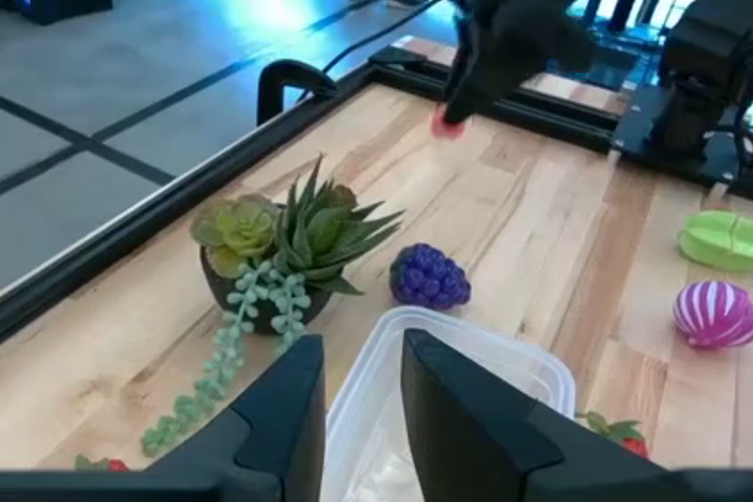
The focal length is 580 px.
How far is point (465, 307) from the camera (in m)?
0.455
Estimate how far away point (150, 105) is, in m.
2.423
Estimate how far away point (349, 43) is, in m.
3.115
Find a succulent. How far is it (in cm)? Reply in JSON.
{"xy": [235, 223], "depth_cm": 39.0}
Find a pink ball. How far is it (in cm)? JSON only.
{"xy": [714, 310], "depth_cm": 41.4}
